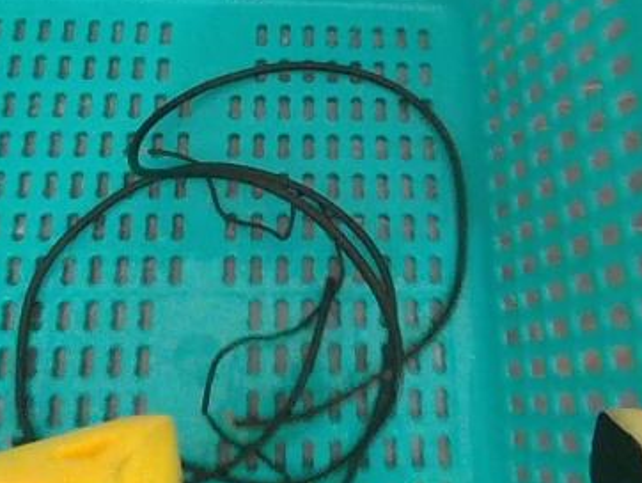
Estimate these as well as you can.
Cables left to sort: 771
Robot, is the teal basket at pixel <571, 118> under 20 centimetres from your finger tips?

Yes

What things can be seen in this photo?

A black cable, a teal basket with holes in it, and parts of what looks like a yellow and black gripper are in view.

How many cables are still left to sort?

771 cables

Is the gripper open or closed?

The gripper looks open, with its visible parts far apart at the two lower corners.

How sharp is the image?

The image is somewhat soft and slightly blurry, though the main shapes are still clear.

